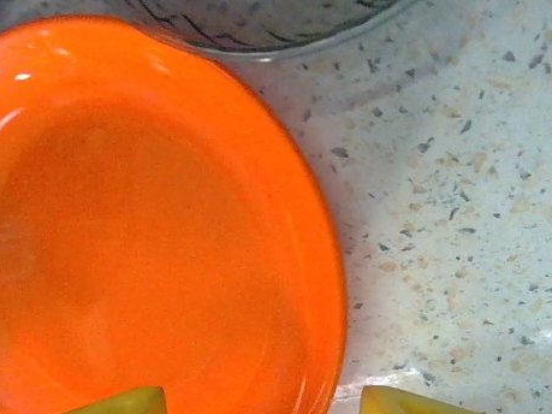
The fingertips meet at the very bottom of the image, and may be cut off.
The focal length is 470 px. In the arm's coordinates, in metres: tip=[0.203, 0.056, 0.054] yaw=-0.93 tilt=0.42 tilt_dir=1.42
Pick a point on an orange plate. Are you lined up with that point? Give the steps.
Orange plate: pixel (110, 243)
Going straight down, the gripper lands at: (298, 348)
Gap right in the picture ≈ -0.063 m
Gap up in the picture ≈ 0.023 m
Picture right, in the arm's axes = (cos(yaw), sin(yaw)) = (cos(-0.93), sin(-0.93)) = (0.598, -0.802)
Picture up, in the arm's axes = (-sin(yaw), cos(yaw)) = (0.802, 0.598)
Move = gap right × picture right + gap up × picture up = -0.063 × (0.598, -0.802) + 0.023 × (0.802, 0.598) = (-0.019, 0.064) m
New position = tip + move = (0.203, 0.056) + (-0.019, 0.064) = (0.184, 0.120) m
Distance to move = √((-0.019)² + 0.064²) = 0.067 m
Lined up (within 0.02 m)? 0.067 ≥ 0.02, so no
